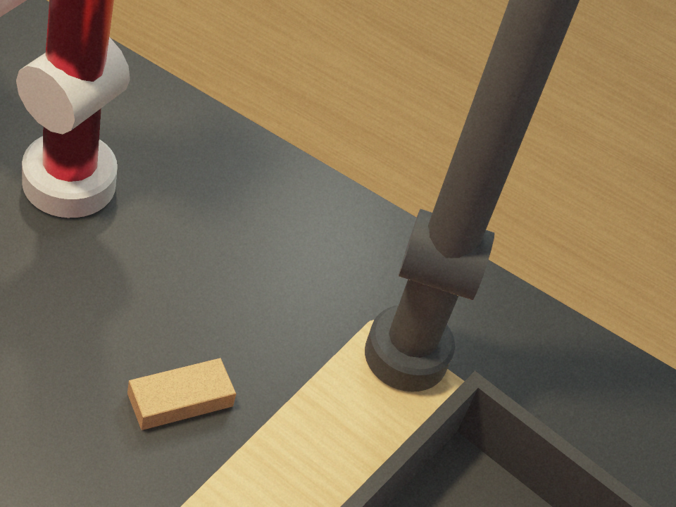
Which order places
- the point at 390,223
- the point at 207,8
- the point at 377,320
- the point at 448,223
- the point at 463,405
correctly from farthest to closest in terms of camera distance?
the point at 207,8, the point at 390,223, the point at 377,320, the point at 463,405, the point at 448,223

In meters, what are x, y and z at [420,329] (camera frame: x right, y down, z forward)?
(0.073, 0.067, 1.153)

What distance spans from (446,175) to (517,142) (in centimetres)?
7.3

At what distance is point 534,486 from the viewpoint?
1.150 m

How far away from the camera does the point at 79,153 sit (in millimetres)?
1217

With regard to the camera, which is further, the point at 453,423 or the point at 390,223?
the point at 390,223

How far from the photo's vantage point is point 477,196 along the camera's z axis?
3.375 feet

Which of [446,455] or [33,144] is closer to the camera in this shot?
[446,455]

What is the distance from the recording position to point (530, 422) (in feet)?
3.655

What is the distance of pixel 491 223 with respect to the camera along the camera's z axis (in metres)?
2.602

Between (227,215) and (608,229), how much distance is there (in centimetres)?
150.8

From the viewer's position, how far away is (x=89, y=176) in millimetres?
1251

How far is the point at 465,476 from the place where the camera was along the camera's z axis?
1.153 metres

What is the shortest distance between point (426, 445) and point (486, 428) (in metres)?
0.080

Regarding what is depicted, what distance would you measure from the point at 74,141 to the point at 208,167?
6.85 inches

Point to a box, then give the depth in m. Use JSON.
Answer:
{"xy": [181, 393], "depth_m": 1.130}

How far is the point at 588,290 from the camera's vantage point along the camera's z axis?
8.320 feet

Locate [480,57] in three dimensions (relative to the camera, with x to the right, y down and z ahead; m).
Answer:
(0.320, -0.441, 2.924)
